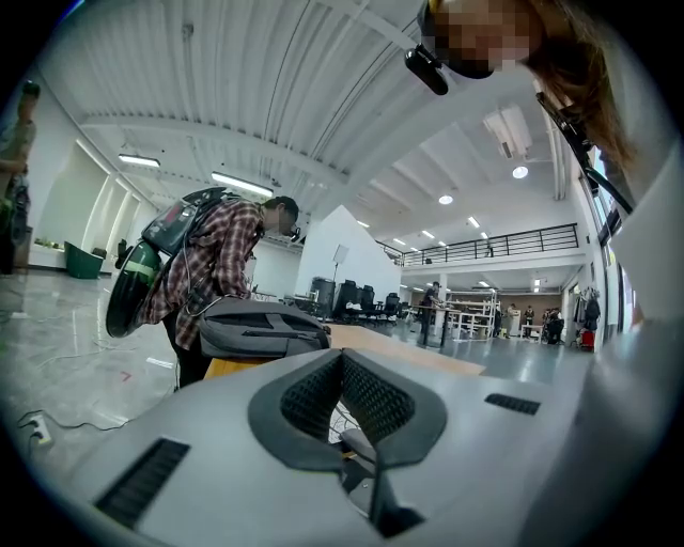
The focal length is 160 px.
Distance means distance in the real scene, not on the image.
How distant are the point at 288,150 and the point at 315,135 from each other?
0.504 meters

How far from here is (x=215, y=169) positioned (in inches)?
96.50

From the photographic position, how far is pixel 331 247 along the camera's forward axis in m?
4.271

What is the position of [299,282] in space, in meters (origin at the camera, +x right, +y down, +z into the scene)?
(-0.954, 0.271, 3.655)

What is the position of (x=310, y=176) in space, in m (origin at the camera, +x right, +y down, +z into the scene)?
(-0.553, -1.702, 2.653)

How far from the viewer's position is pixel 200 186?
9.629ft

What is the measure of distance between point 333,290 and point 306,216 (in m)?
2.098

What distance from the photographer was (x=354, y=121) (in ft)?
5.011

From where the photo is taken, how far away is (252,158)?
223.5 cm

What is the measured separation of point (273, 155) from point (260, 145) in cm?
24.3

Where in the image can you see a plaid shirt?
[210,255]

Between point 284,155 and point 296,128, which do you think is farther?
point 284,155

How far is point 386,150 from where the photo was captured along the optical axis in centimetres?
169.4

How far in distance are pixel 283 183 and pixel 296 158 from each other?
93.5 cm

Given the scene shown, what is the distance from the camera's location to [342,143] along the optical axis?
1.894m

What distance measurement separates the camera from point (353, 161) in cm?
220.8

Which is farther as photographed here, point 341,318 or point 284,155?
point 341,318
